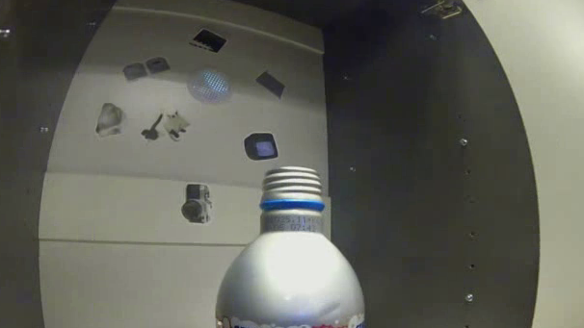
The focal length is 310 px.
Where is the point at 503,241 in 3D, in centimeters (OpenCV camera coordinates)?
(17.7, 6.0, 20.8)

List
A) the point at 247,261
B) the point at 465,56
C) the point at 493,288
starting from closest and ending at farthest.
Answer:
the point at 247,261 < the point at 493,288 < the point at 465,56

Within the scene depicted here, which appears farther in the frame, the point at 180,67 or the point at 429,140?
the point at 180,67

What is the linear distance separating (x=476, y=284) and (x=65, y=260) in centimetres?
39.0

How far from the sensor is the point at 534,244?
182 mm

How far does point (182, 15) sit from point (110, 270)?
40.3cm

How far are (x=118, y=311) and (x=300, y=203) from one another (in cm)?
26.3

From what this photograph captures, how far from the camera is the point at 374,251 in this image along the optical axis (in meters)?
0.335

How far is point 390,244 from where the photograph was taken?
1.041 feet

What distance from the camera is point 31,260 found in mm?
196

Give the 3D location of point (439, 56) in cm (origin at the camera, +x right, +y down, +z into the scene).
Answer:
(16.4, -15.1, 31.0)

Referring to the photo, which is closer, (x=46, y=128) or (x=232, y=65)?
(x=46, y=128)

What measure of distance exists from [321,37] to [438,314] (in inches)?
20.50

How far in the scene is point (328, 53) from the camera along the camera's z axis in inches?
19.97

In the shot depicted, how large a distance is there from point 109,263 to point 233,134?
0.222 metres

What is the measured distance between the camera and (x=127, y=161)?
0.304 m

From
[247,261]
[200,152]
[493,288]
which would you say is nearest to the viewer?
[247,261]

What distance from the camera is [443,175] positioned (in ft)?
0.924

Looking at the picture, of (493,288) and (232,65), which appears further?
(232,65)

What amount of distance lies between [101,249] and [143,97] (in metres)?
0.202

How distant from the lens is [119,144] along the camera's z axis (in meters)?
0.305

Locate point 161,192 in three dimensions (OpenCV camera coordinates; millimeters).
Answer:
(-137, 29, 308)

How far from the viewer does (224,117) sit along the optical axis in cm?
38.3
